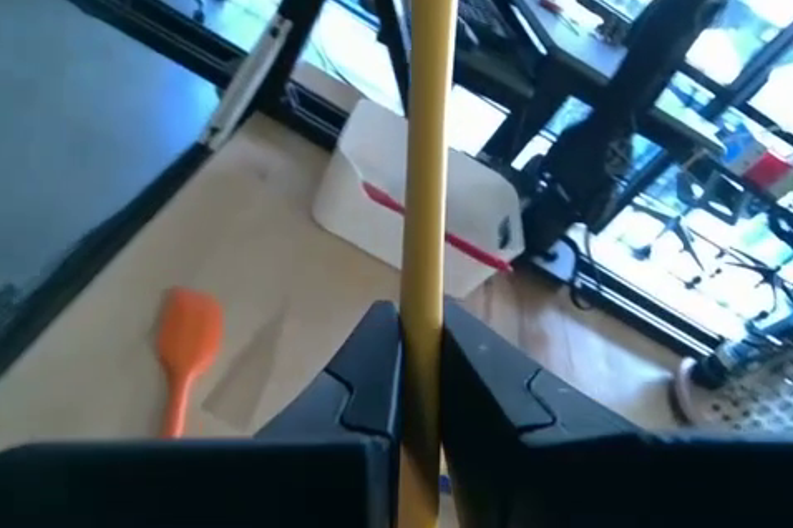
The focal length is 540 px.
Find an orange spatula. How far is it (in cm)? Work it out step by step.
Pixel: (186, 344)
Endpoints: (157, 360), (210, 365)
Size in the image = sqrt((210 - 157)^2 + (365 - 360)^2) = 53 px
Physical size: about 3.3 cm
Depth = focal length * physical size / size in the image = 540 * 3.3 / 53 = 33.6 cm
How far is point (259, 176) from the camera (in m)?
0.520
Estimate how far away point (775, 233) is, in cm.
334.6
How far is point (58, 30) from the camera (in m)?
1.922
